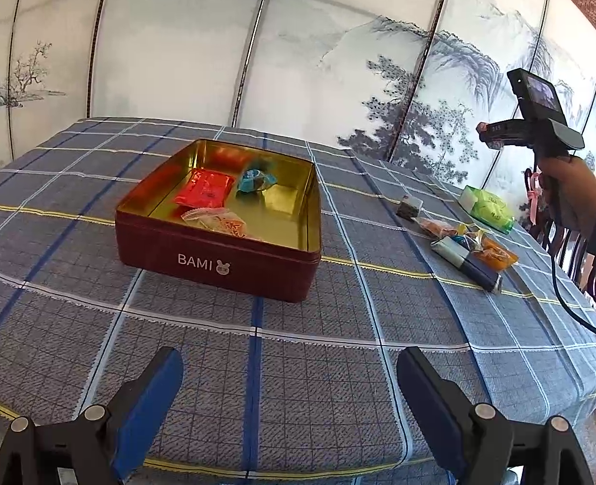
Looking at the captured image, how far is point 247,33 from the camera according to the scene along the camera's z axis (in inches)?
26.92

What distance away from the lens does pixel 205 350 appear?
0.188 meters

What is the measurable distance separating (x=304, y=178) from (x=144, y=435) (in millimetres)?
403

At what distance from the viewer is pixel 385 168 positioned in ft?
2.397

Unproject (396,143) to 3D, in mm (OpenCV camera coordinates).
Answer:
(321, -325, 902)

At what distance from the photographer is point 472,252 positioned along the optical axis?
0.413 metres

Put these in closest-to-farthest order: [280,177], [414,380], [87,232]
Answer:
[414,380], [87,232], [280,177]

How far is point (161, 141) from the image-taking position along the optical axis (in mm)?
513

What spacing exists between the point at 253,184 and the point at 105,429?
0.359 meters

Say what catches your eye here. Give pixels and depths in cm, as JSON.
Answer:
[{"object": "orange-and-white packet", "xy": [220, 223], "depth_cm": 28.5}, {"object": "green packet", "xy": [489, 208], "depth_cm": 60.4}, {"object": "red packet", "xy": [203, 189], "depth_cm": 35.2}, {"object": "blue-wrapped sweet", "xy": [252, 179], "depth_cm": 38.7}, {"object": "dark red tin", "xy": [215, 257], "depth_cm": 22.7}]

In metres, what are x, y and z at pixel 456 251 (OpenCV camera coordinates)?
(0.232, 0.009, 0.395)

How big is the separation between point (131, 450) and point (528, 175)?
1.519 ft

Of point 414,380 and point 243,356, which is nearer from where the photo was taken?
point 414,380

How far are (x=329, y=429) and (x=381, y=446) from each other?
0.039 m

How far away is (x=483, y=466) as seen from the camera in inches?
1.73

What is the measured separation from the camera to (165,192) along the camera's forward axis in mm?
335

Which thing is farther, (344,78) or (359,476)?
(344,78)

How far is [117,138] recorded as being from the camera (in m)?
0.496
